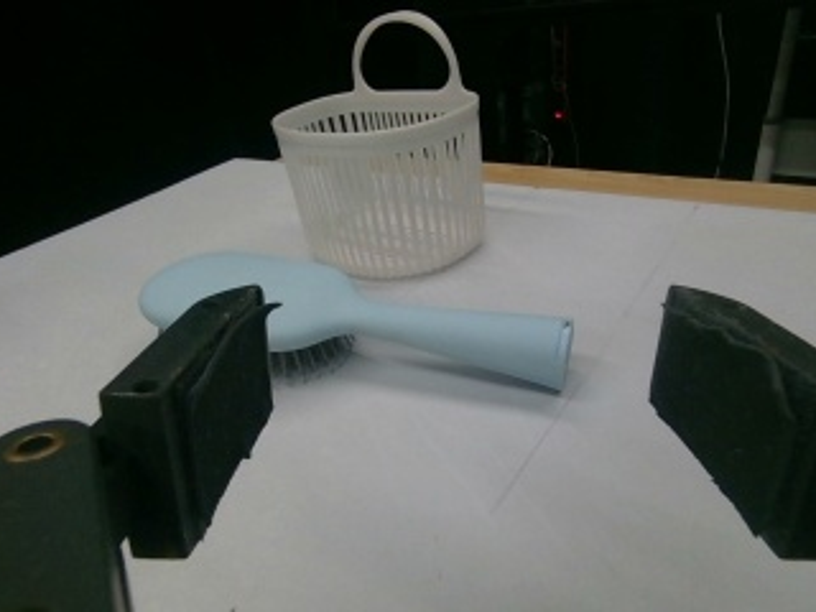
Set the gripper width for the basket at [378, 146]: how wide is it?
approx. 11.8 cm
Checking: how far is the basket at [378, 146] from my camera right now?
approx. 28.8 cm
